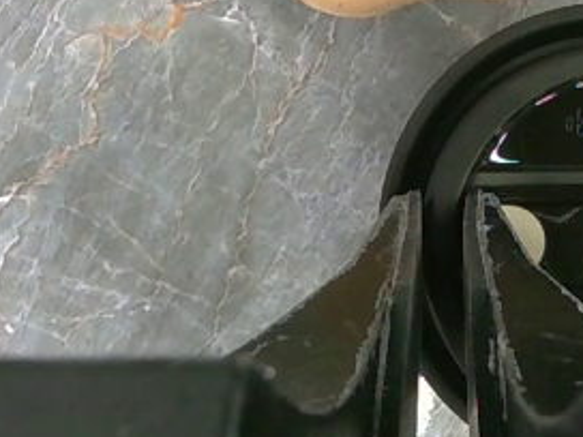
the point at (x=453, y=380) compared to the point at (x=189, y=185), nearer ... point at (x=453, y=380)
the point at (x=78, y=232) depth (from camera) (cm) ... 30.6
the point at (x=142, y=50) distance to camera (cm) ... 29.9
range the point at (x=78, y=232) to the point at (x=189, y=185) (cm) ... 4.2
camera depth of the point at (x=159, y=146) (cm) ... 29.9
the point at (x=348, y=416) camera distance (cm) ... 6.2
